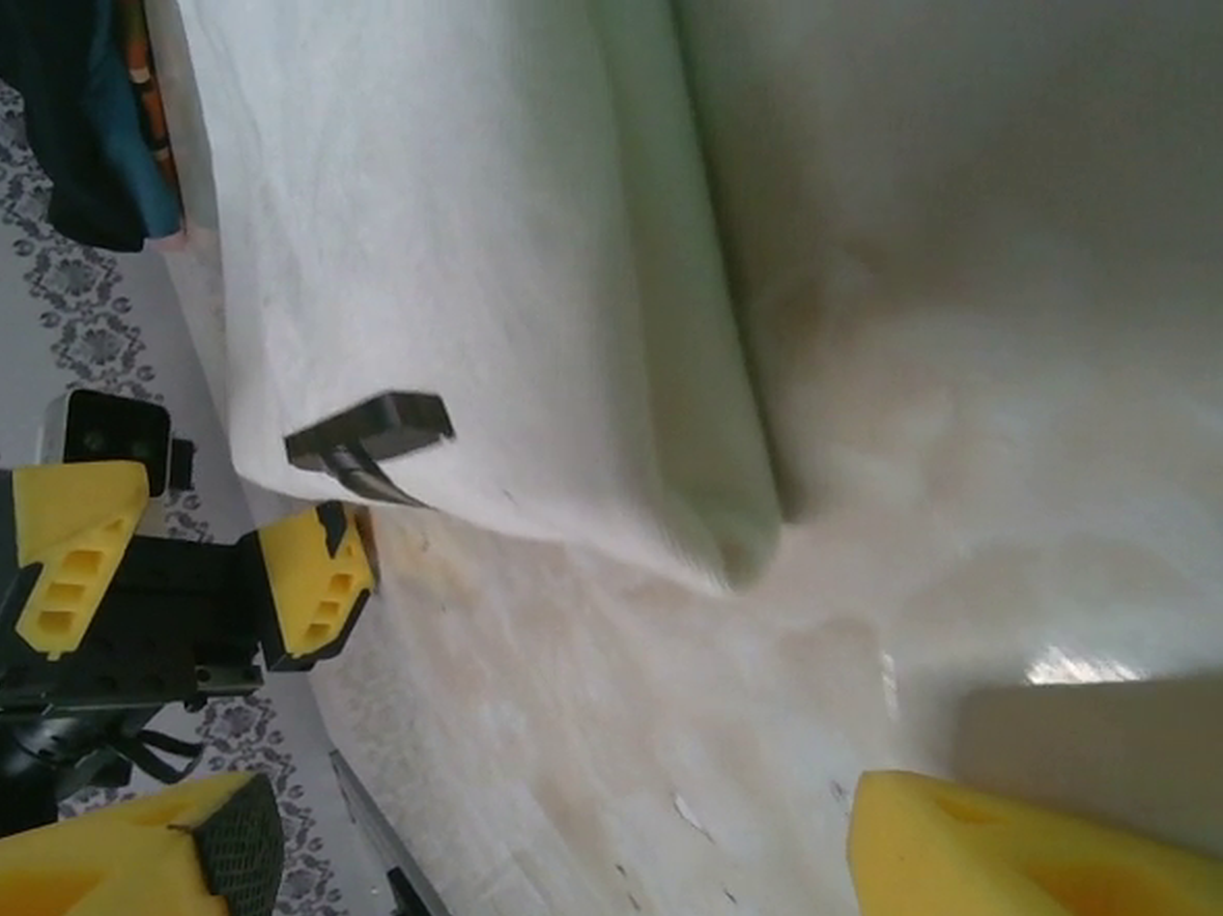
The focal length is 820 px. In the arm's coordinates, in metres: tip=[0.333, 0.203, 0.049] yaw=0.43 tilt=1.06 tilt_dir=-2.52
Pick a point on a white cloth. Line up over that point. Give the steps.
White cloth: at (465, 212)
Going straight down, the gripper lands at: (806, 690)
Gap right in the image ≈ -0.046 m
Gap up in the image ≈ 0.055 m
Image right, in the arm's axes = (cos(yaw), sin(yaw)) = (cos(0.43), sin(0.43)) = (0.909, 0.417)
Image up, in the arm's axes = (-sin(yaw), cos(yaw)) = (-0.417, 0.909)
Move = gap right × image right + gap up × image up = -0.046 × (0.909, 0.417) + 0.055 × (-0.417, 0.909) = (-0.065, 0.031) m
Goal = tip + move = (0.333, 0.203) + (-0.065, 0.031) = (0.268, 0.234) m
Distance to move = √((-0.065)² + 0.031²) = 0.072 m
Already lined up (within 0.02 m)? 0.072 ≥ 0.02, so no
